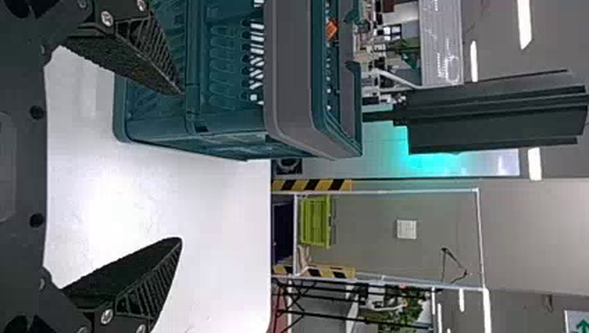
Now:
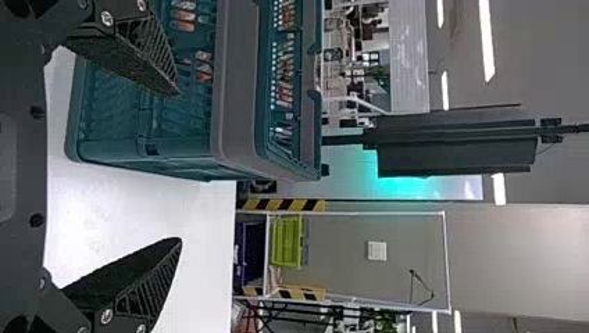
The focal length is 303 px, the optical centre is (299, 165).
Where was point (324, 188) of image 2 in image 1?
[350, 167]
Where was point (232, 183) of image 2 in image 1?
[268, 163]
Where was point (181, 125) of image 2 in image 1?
[229, 100]
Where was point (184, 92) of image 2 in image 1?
[230, 65]
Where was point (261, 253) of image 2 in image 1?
[290, 233]
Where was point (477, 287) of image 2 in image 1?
[512, 265]
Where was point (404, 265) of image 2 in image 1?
[435, 243]
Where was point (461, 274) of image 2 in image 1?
[496, 251]
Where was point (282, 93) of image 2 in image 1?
hidden
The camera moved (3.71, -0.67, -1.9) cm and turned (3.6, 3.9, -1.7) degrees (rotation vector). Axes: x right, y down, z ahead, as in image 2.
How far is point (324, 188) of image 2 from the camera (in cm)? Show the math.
Match in image 1: (350, 167)
Lens distortion: small
Without the rotation = (350, 167) rotated by (-3.6, -3.9, 1.7) degrees = (329, 187)
Shift in x = 329 - 324 = 5 px, too small to triangulate
Depth by eye: about 231.5 cm
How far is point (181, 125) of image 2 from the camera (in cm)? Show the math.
Match in image 1: (229, 100)
Lens distortion: small
Without the rotation = (229, 100) rotated by (-3.6, -3.9, 1.7) degrees = (210, 116)
Shift in x = 210 - 181 = 29 px
Pixels from centre = 210 - 299 = -89 px
Depth = (focal length * move right - pixels from centre * move ahead) / shift = (303 * 3.71 - (-89) * (-1.9)) / 29 = (1124.13 - 169.1) / 29 = 955.03 / 29 = 32.9 cm
